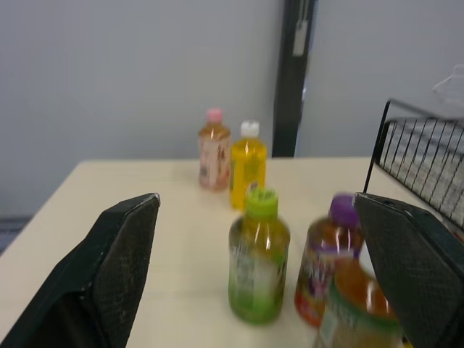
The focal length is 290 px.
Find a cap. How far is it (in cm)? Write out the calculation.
Position in the image: (250, 127)
Opposite edges: (241, 129), (259, 129)
Size in the image = 259 − 241 = 18 px
Physical size ≈ 2.8 cm
Depth = focal length × physical size ÷ size in the image = 290 × 2.8 ÷ 18 = 45.1 cm
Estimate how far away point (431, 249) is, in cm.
6.5
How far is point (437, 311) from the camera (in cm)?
6.2
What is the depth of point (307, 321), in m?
0.313
